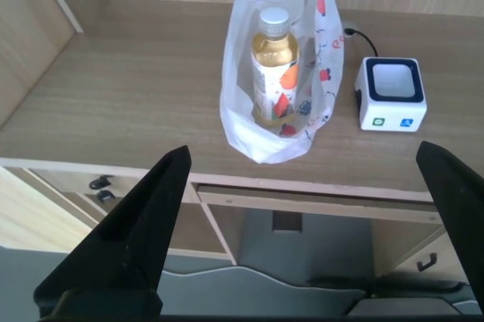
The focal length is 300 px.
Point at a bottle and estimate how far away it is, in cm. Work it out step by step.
Position in the image: (273, 43)
Edges: (254, 67), (298, 67)
Size in the image = 298 − 254 = 44 px
True size ≈ 6.2 cm
Depth = focal length × true size / size in the image = 300 × 6.2 / 44 = 42.3 cm
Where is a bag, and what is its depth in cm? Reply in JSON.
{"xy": [270, 146], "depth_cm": 39.9}
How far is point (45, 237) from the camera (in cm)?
91.0
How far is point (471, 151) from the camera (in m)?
0.483
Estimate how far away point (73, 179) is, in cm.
53.7
